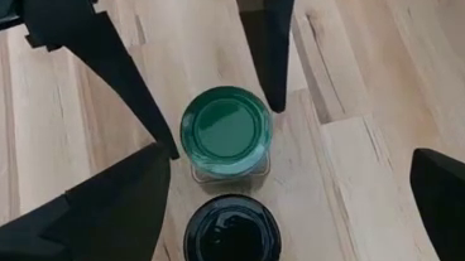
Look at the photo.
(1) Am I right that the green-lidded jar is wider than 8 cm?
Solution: no
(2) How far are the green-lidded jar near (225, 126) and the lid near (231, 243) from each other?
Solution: 5.4 cm
